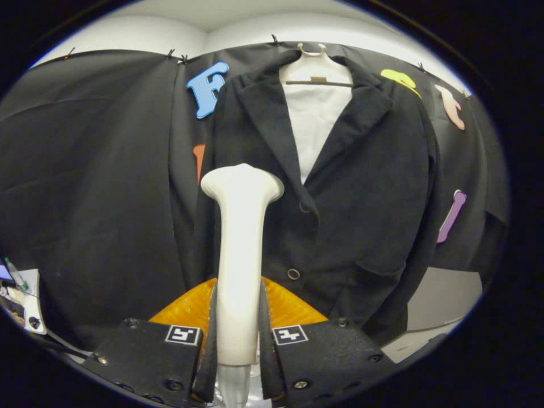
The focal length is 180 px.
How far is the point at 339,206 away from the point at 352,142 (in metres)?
0.099

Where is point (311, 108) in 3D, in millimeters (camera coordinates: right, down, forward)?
(66, -164, 236)

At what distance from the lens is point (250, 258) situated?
12.2 centimetres

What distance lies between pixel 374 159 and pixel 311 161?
93 millimetres

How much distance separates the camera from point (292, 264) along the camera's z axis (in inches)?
11.08

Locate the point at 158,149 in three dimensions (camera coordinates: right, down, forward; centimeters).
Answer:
(-53.9, -31.2, 73.0)

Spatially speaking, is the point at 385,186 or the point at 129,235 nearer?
the point at 385,186

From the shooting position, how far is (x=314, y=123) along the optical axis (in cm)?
23.9

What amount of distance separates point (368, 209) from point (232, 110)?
29.2cm

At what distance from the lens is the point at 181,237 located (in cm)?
91.0

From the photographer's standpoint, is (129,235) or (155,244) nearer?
(129,235)

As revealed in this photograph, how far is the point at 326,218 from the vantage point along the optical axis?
247 millimetres

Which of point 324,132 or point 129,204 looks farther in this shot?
point 129,204

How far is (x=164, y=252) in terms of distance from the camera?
839 millimetres

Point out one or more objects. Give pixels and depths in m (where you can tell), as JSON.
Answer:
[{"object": "black jacket", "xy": [349, 215], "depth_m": 0.235}, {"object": "pale hanger", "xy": [316, 71]}, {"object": "cluttered table", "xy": [29, 300]}, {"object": "white panel", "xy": [318, 127], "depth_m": 0.237}, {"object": "pen", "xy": [15, 275]}, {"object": "white garment steamer", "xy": [241, 255], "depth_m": 0.121}]

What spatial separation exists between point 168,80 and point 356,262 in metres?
1.166

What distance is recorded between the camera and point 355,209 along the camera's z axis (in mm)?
232

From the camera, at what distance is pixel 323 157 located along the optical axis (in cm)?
22.8
